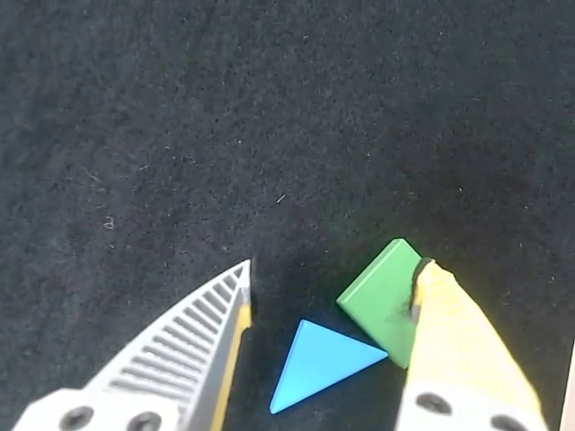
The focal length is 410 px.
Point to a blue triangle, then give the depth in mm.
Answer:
(319,366), 149 mm

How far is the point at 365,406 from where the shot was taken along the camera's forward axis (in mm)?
156

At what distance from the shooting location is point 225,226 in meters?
0.155

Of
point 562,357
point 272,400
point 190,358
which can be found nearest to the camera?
point 190,358

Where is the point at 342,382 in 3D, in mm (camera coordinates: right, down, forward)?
(25, 65, 155)

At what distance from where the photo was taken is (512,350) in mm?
167

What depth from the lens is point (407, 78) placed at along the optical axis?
171 millimetres

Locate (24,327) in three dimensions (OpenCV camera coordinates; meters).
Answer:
(-0.088, 0.041, 0.142)

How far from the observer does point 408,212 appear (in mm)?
166

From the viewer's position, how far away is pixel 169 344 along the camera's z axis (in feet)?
0.302

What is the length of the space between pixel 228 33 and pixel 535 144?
5.41 inches

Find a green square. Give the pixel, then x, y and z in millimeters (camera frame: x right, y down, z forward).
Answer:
(383,297), at (39, 32, 152)

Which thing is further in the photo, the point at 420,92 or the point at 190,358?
the point at 420,92

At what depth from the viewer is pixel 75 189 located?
0.149 metres

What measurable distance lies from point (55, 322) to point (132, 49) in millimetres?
104

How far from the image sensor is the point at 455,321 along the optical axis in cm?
10.5

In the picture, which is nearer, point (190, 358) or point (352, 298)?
point (190, 358)

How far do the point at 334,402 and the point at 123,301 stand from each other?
0.284 feet

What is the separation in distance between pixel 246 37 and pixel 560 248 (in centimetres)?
15.8
